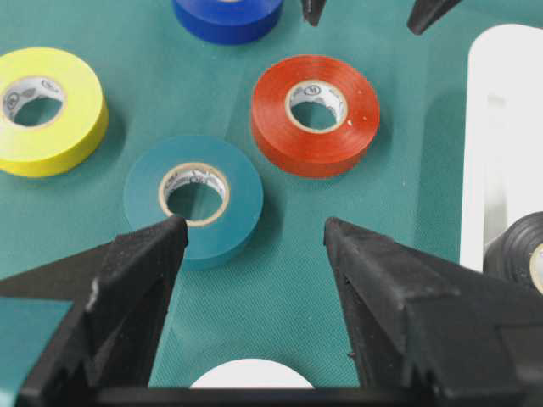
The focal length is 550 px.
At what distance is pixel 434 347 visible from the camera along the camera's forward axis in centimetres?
8.1

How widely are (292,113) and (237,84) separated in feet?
0.129

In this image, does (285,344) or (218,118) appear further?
(218,118)

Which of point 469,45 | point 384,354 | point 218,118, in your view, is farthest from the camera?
point 469,45

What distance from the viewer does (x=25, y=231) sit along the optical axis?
0.287 m

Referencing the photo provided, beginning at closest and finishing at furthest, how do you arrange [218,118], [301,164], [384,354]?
1. [384,354]
2. [301,164]
3. [218,118]

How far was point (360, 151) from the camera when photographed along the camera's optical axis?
0.997 feet

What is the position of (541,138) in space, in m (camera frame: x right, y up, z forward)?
(0.168, 0.045, 0.338)

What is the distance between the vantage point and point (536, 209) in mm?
318

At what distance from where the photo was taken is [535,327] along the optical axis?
0.080 meters

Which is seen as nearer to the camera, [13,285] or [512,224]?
[13,285]

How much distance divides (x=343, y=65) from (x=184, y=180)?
0.382ft

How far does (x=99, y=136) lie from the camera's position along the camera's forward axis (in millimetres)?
308

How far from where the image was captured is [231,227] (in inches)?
10.98

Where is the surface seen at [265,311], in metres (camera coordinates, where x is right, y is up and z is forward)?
(-0.001, -0.051, 0.281)

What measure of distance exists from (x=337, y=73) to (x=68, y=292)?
26.1 centimetres

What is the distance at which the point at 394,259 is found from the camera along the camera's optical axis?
111 millimetres

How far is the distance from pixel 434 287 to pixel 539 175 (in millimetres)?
270

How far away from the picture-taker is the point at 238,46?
352 millimetres

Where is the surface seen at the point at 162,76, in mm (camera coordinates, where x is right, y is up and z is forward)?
(-64, 82, 337)

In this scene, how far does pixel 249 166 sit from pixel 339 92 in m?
0.072

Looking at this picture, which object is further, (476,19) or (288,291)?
(476,19)

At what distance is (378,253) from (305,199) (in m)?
0.195
